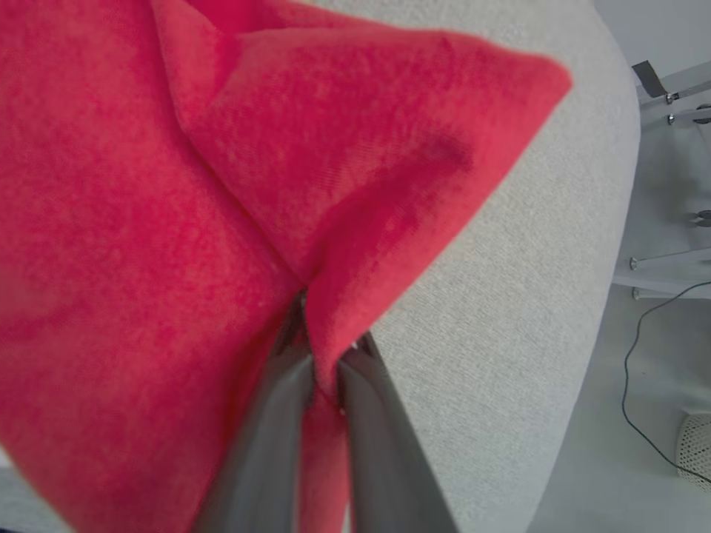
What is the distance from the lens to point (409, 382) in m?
0.202

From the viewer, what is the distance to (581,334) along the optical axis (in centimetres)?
29.9

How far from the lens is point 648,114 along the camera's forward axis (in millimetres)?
1351

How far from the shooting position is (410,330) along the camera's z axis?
200 mm

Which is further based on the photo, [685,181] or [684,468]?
[685,181]

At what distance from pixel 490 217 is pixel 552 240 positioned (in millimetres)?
70

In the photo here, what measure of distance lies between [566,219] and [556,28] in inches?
5.47

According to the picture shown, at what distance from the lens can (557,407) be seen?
28.3cm

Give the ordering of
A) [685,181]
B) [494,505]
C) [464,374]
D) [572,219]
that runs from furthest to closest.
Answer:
1. [685,181]
2. [572,219]
3. [494,505]
4. [464,374]

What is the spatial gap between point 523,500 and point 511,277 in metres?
0.166

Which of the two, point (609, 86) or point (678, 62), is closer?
point (609, 86)

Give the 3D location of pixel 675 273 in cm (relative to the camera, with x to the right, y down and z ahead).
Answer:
(89.5, 2.0, 110.3)

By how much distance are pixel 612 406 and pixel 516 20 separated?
1.312 m

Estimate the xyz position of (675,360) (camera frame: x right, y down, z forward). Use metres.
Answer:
(1.143, 0.336, 1.404)

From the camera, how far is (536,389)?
0.865 feet

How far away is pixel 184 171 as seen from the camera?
9.9 cm

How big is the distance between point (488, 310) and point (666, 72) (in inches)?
21.60

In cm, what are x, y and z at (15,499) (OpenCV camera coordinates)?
(-12.4, 8.6, 11.4)

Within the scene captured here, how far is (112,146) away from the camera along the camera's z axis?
0.303 feet

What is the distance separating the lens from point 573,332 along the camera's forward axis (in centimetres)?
29.0

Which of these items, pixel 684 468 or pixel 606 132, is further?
pixel 684 468

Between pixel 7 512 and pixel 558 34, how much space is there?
41.1 cm

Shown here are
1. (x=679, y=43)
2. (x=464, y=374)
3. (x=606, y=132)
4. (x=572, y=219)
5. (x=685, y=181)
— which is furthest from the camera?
(x=685, y=181)
